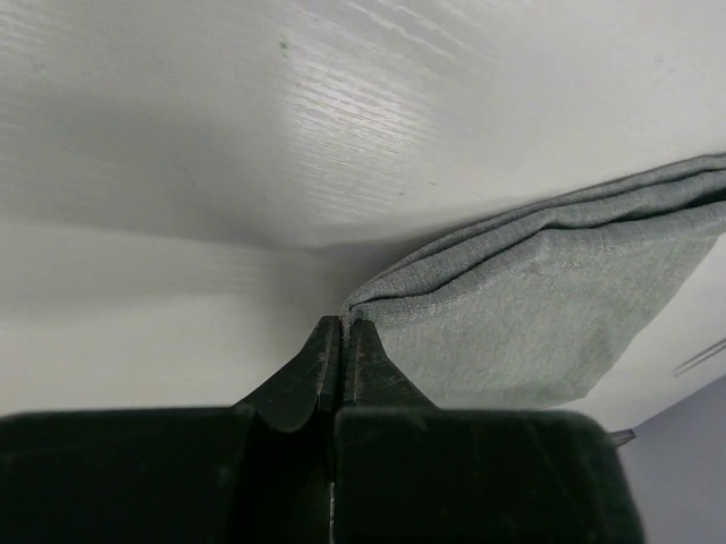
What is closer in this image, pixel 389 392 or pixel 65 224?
pixel 389 392

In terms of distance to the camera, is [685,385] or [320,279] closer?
[320,279]

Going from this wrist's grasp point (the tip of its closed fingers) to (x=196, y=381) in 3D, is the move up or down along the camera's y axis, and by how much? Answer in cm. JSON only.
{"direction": "down", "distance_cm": 3.0}

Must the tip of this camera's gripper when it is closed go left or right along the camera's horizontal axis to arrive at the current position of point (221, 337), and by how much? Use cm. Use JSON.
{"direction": "left", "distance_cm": 5.3}

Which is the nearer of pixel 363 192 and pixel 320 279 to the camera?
pixel 363 192

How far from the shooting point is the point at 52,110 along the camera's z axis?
0.10 meters

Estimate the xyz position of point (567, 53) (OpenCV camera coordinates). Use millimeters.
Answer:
(59, -66, 129)

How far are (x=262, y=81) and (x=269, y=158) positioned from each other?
0.073 feet

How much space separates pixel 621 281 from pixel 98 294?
239 millimetres

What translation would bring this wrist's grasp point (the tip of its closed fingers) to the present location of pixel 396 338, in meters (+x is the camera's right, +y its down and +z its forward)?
(0.019, 0.009, 0.041)

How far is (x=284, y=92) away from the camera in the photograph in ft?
0.37

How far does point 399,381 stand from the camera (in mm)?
91

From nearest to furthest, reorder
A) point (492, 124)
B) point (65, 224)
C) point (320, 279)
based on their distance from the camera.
point (65, 224) → point (492, 124) → point (320, 279)

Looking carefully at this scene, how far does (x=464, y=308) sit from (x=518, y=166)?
0.07 m

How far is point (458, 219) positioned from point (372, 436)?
0.15m

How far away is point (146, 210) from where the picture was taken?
0.12 meters

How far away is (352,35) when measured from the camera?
0.11m

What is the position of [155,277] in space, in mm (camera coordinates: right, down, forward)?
(-69, 0, 144)

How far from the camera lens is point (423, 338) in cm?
20.5

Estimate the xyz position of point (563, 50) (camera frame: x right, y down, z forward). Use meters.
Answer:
(0.057, -0.066, 0.128)

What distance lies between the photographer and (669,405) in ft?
2.17

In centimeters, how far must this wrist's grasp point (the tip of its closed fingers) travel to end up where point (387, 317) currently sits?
2.4

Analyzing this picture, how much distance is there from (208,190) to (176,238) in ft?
0.07

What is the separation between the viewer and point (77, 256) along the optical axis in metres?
0.13

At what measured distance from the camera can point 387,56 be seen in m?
0.11

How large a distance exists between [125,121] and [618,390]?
1.706 feet

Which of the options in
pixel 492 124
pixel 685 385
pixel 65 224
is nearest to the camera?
pixel 65 224
